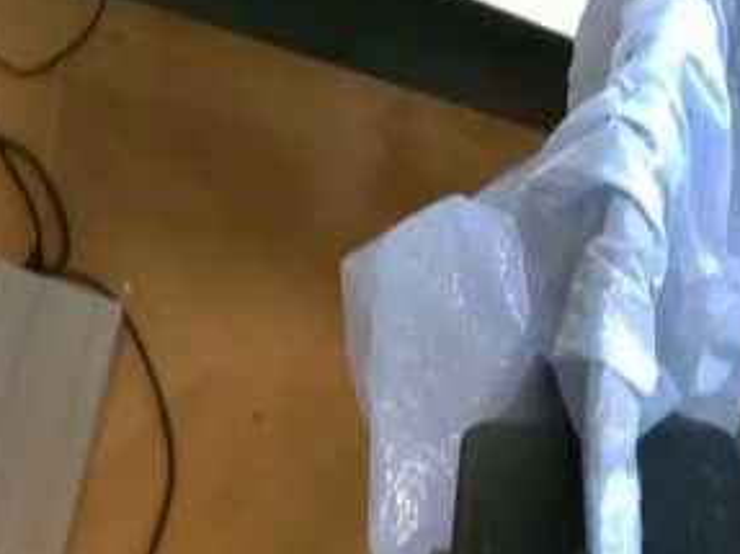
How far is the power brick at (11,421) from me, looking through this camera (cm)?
88.1 cm

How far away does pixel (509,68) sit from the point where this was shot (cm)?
26.6 cm

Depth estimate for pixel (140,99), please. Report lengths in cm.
118.7 cm

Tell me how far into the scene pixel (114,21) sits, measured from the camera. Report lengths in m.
1.232 m

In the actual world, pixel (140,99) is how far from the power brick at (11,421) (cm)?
41.8 cm

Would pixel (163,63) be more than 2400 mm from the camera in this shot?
No

